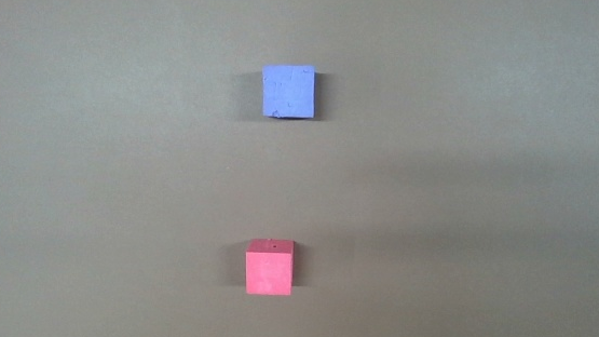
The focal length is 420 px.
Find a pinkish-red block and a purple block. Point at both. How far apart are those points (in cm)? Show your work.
Pinkish-red block: at (269, 256), depth ≈ 54.8 cm
Purple block: at (288, 83), depth ≈ 49.5 cm
Gap across the image ≈ 21.0 cm
Depth gap = 54.8 − 49.5 = 5.3 cm
Straight-line distance = √(gap across the image² + depth gap²) = √(21.0² + 5.3²) = 21.7 cm
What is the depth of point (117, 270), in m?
0.621
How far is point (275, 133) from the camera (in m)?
0.567
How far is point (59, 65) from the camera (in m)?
0.552
